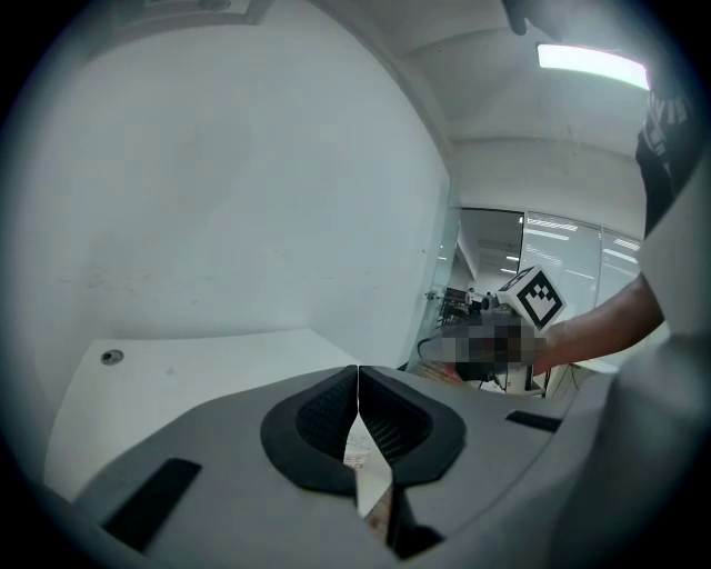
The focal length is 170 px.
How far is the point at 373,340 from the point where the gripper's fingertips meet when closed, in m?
1.15

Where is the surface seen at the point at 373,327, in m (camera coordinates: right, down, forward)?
(0.114, 0.309, 1.154)

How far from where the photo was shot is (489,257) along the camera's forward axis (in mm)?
5164

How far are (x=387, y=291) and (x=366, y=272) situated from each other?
29.1cm

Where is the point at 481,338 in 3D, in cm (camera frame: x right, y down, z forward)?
(13.8, 6.1, 15.7)

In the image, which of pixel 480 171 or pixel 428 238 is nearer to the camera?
pixel 428 238

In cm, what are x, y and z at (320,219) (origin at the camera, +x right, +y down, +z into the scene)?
(-15.8, -27.3, 67.8)

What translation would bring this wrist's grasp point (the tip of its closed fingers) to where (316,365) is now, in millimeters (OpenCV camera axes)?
(-139, 204, 379)

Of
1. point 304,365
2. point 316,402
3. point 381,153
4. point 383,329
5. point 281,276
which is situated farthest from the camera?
point 383,329

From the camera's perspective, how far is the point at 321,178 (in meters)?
0.63

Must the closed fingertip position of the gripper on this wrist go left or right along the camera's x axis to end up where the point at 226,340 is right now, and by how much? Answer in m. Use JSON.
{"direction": "left", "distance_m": 0.433}

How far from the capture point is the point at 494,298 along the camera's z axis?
19.1 cm

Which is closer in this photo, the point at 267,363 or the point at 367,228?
the point at 267,363

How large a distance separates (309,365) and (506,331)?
497 millimetres

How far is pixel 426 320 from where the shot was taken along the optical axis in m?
1.75

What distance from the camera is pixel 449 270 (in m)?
2.09

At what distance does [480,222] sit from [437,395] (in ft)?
17.03

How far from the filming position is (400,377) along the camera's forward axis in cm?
8.9

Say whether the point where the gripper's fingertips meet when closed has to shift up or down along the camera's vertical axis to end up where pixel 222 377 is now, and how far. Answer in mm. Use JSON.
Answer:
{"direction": "down", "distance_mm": 171}

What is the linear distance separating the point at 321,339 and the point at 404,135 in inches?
56.39

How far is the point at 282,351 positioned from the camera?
0.50 m

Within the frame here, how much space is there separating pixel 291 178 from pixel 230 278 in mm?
418

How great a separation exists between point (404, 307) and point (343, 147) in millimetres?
1259

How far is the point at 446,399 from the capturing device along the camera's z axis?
0.206 feet

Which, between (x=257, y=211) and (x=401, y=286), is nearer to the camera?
(x=257, y=211)

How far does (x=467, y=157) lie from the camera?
191.0 centimetres

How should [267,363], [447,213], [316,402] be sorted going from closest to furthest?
[316,402] < [267,363] < [447,213]
